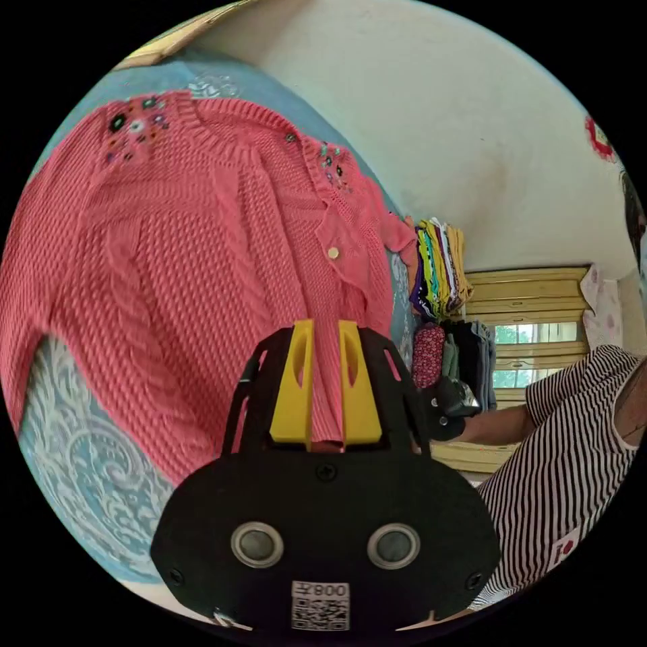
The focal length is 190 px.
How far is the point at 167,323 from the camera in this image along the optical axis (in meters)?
0.143

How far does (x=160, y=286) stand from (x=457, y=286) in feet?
2.848

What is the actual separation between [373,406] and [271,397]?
43 millimetres

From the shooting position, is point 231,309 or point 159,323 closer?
point 159,323

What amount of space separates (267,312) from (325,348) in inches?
4.91

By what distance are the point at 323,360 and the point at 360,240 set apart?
27.5 centimetres

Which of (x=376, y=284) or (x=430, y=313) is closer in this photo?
(x=376, y=284)

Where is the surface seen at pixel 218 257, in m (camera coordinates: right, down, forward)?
(-0.123, -0.082, 0.186)

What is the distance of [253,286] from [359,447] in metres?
0.217

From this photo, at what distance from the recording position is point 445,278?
0.670 metres

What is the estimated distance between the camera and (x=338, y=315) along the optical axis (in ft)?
1.169

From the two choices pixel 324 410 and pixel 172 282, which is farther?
pixel 324 410

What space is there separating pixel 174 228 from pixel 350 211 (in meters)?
0.344

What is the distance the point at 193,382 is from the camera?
0.160 m

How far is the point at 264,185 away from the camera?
228 mm

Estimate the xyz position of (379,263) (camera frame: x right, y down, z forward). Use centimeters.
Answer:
(12.7, -15.9, 43.0)

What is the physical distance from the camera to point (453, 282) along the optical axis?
65.6 cm

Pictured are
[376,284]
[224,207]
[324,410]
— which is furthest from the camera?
[376,284]

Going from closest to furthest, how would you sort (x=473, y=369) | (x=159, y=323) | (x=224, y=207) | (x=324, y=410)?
(x=159, y=323) < (x=224, y=207) < (x=324, y=410) < (x=473, y=369)

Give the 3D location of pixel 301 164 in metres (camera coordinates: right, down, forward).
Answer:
(-0.047, -0.311, 0.275)

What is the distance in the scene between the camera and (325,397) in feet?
1.032

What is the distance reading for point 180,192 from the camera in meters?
0.143

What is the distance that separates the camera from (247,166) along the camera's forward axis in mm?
203
